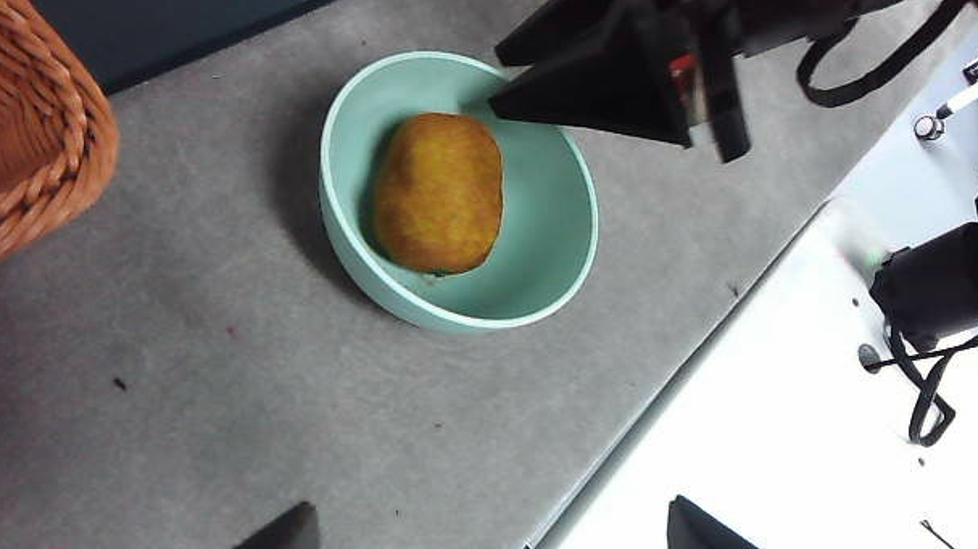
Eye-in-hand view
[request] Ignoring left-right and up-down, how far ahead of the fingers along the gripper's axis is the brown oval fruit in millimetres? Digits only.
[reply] 195
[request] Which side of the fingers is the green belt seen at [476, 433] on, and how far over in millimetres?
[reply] no green belt in this image
